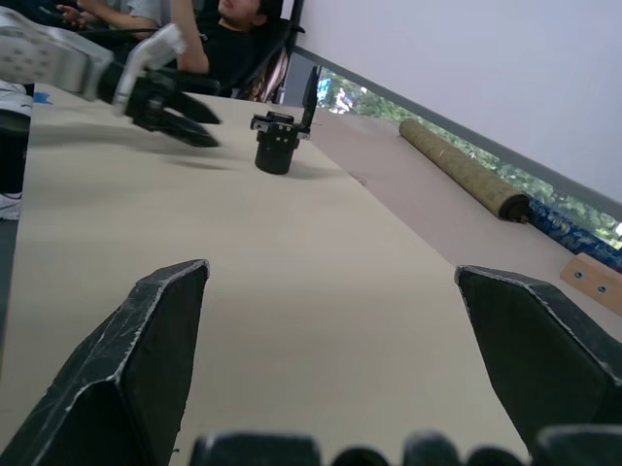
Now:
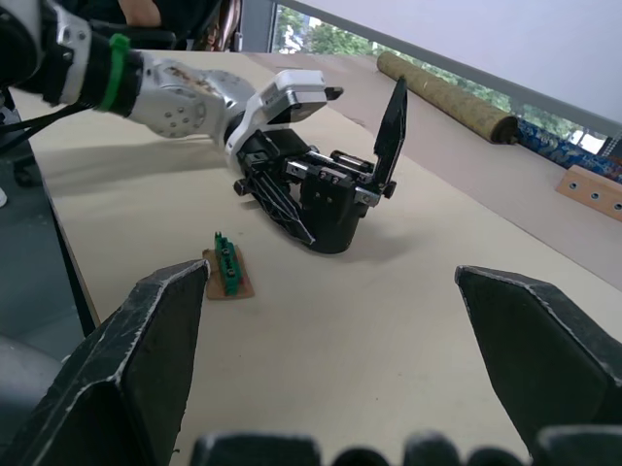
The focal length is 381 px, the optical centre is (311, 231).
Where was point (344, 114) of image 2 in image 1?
[348, 171]
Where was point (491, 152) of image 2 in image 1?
[496, 228]
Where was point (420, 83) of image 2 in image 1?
[437, 151]
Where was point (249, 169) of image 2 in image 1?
moved
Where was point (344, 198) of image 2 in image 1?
moved
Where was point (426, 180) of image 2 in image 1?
[413, 246]
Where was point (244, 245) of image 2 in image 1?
hidden
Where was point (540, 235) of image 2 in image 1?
hidden
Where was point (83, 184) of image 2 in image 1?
[58, 201]
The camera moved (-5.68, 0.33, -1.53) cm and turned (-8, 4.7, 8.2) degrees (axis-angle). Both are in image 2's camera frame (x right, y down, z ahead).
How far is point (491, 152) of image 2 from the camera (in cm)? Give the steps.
Match in image 1: (496, 228)
Lens distortion: small
Without the rotation = (496, 228) rotated by (8, -4.7, -8.2) degrees = (455, 152)
Shift in x = 455 - 491 = -36 px
Pixels from centre = 455 - 311 = 144 px
Depth = (focal length · move right - pixels from centre · move ahead) / shift = (381 · (-5.68) - 144 · (-1.53)) / (-36) = (-2164.08 - (-220.32)) / (-36) = -1943.76 / (-36) = 54.0 cm
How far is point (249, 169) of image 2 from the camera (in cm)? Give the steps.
Match in image 1: it moved, so can't triangulate
Depth by eye ≈ 31.5 cm
